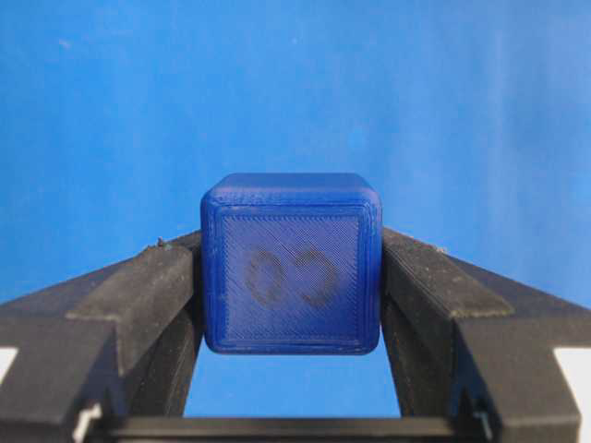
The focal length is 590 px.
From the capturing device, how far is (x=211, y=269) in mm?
132

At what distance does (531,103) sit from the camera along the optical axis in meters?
0.358

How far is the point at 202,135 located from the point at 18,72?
115 mm

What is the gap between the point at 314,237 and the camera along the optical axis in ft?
0.429

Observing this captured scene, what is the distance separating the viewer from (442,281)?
0.367 ft

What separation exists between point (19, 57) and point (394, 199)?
241 millimetres

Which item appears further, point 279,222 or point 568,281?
point 568,281

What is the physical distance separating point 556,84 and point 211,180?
0.718 feet

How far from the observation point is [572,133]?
360 mm

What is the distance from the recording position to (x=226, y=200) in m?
0.131

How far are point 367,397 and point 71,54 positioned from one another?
277 mm

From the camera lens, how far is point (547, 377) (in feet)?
0.265

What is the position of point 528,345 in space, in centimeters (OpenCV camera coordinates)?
(3.6, 1.9, 8.7)

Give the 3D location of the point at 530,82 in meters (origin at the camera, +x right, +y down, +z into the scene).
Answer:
(0.150, -0.083, 0.357)

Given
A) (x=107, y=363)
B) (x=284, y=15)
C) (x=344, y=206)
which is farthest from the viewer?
(x=284, y=15)

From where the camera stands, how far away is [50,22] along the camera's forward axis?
0.346 m

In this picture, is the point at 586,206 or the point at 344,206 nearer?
the point at 344,206

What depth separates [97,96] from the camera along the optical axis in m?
0.351

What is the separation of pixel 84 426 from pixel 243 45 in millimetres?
300

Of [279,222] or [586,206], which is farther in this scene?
[586,206]

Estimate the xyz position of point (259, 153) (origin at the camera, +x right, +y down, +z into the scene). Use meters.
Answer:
(-0.015, -0.039, 0.357)

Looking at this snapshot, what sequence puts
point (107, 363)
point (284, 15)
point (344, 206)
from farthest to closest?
1. point (284, 15)
2. point (344, 206)
3. point (107, 363)

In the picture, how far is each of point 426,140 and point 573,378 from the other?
291mm
